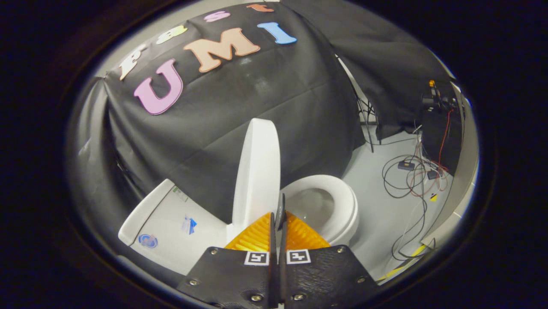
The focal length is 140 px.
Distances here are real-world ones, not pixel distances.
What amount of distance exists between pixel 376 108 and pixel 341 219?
3.605 ft

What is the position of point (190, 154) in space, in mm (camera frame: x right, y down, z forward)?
(-438, -31, 611)

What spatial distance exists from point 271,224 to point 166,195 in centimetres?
38.2

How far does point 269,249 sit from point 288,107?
2.329ft

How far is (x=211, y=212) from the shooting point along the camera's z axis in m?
0.722

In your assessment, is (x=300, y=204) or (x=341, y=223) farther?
(x=300, y=204)

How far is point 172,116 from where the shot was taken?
1.742 feet

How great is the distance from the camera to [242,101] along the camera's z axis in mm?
617

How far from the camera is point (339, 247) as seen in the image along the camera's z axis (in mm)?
66

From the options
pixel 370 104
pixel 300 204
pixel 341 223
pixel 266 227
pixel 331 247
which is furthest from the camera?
pixel 370 104

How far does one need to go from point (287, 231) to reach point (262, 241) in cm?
2.3

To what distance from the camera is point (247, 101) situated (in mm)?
624

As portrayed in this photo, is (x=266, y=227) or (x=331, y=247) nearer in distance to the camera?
(x=331, y=247)

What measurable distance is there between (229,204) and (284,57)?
1018 mm

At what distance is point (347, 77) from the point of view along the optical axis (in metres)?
0.788

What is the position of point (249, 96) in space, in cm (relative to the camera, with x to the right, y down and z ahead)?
(-13.7, -35.7, 61.8)

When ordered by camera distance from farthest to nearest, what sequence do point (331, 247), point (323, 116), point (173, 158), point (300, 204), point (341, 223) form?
1. point (323, 116)
2. point (173, 158)
3. point (300, 204)
4. point (341, 223)
5. point (331, 247)

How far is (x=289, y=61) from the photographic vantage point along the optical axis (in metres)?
0.604

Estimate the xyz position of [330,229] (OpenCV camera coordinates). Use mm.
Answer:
(124, 186, 276)

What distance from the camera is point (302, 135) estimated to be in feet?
2.406

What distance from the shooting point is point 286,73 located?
0.624m

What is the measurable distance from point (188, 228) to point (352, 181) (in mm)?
936

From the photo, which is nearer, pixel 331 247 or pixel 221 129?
pixel 331 247
